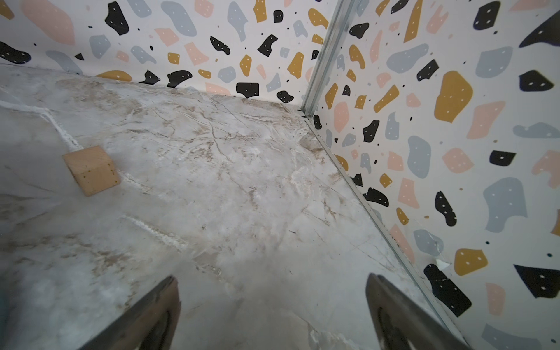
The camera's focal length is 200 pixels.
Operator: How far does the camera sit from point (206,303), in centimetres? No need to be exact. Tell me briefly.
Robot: The camera is separated from point (206,303) by 16 centimetres.
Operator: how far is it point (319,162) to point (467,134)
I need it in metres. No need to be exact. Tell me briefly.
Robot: The distance separating point (319,162) and point (467,134) is roughly 0.19 metres.
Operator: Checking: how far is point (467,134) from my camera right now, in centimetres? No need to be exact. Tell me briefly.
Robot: In camera coordinates, point (467,134) has a depth of 25 centimetres.
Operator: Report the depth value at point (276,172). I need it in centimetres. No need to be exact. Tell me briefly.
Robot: Point (276,172) appears at a camera distance of 29 centimetres.
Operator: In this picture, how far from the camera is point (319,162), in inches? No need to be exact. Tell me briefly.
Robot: The distance between the lens and point (319,162) is 13 inches.
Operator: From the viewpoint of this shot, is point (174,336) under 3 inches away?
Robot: No
